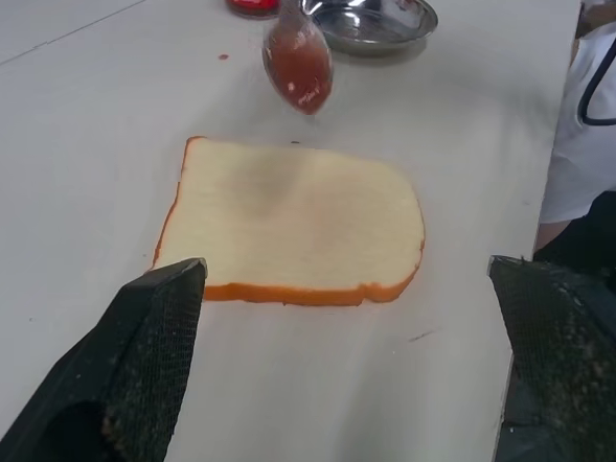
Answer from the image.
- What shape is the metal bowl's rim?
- Round
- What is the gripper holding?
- Nothing, it's empty
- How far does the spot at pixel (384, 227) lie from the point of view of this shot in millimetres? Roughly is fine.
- 225 millimetres
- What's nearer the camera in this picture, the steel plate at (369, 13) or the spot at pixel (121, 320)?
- The spot at pixel (121, 320)
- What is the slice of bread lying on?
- Table
